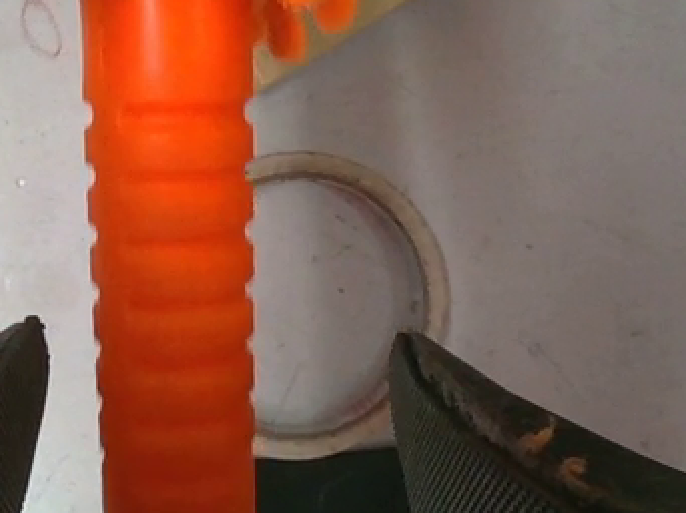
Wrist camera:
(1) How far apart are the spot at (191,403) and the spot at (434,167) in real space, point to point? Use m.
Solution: Approximately 0.16 m.
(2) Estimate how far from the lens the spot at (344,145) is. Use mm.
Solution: That's 251 mm.
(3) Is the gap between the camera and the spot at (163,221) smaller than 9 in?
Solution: Yep
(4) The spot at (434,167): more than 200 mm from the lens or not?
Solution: Yep
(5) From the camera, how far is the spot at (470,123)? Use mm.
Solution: Maybe 261 mm.
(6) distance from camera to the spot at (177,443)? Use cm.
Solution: The depth is 12 cm.
